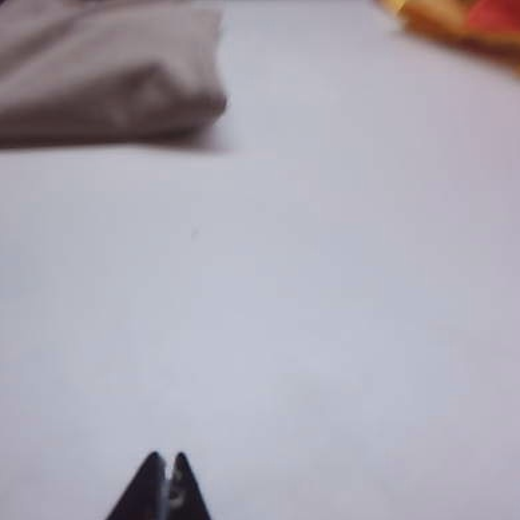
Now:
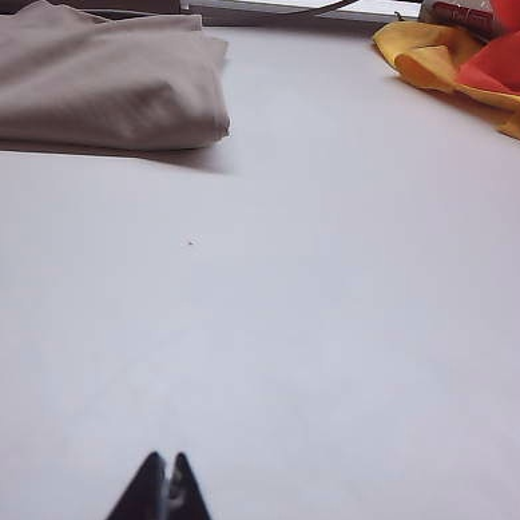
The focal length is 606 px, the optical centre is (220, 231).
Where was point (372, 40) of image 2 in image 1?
out of view
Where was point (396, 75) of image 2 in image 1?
[402, 27]
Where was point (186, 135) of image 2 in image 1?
[182, 117]
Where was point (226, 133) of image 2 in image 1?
[224, 110]
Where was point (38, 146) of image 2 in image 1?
[31, 144]
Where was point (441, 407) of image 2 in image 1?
[476, 387]
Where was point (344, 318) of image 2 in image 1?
[364, 299]
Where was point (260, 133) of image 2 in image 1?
[261, 104]
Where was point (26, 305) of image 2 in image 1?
[28, 317]
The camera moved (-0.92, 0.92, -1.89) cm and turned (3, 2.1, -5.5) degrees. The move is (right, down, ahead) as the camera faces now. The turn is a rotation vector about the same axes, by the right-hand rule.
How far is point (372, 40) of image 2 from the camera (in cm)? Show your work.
Match in image 1: out of view, so can't triangulate
Depth ≈ 70.8 cm
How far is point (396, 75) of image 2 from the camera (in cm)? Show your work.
Match in image 1: (402, 27)
Lens distortion: small
With the camera's turn undone = (402, 27) rotated by (-3, -2.1, 5.5) degrees = (392, 80)
Shift in y = 80 - 75 = 5 px, too small to triangulate
Depth ≈ 61.9 cm
